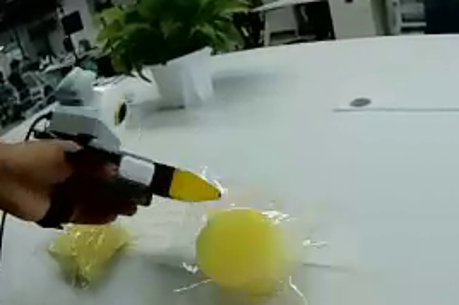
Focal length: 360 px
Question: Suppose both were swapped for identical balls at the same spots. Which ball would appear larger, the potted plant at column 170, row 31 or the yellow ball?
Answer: the yellow ball

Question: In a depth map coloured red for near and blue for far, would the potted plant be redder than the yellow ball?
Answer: no

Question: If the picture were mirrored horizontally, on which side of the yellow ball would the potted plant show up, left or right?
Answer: right

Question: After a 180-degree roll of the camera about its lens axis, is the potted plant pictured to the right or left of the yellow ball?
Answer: right

